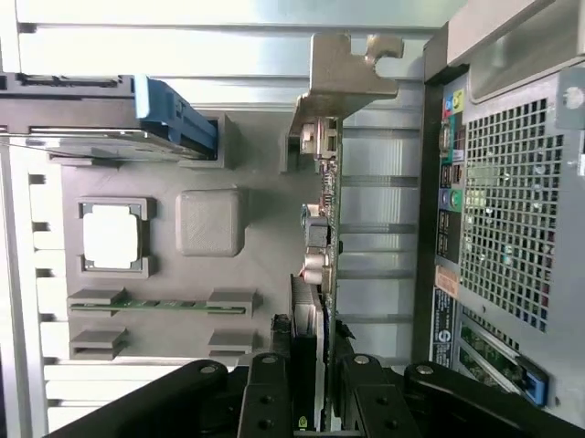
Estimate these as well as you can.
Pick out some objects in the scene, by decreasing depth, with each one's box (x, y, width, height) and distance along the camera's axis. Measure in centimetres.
- gray component tray: [61, 112, 259, 246], 30.1 cm
- gray component tray: [208, 330, 46, 24], 29.2 cm
- gray component tray: [207, 287, 52, 31], 28.7 cm
- gray component tray: [76, 256, 78, 24], 28.6 cm
- gray component tray: [78, 196, 78, 25], 28.3 cm
- green RAM stick: [69, 298, 177, 16], 28.2 cm
- gray component tray: [69, 328, 58, 32], 28.1 cm
- gray component tray: [67, 289, 60, 29], 28.1 cm
- gray component tray: [177, 111, 62, 59], 26.3 cm
- gray component tray: [49, 155, 70, 12], 25.2 cm
- gray component tray: [176, 187, 71, 70], 15.5 cm

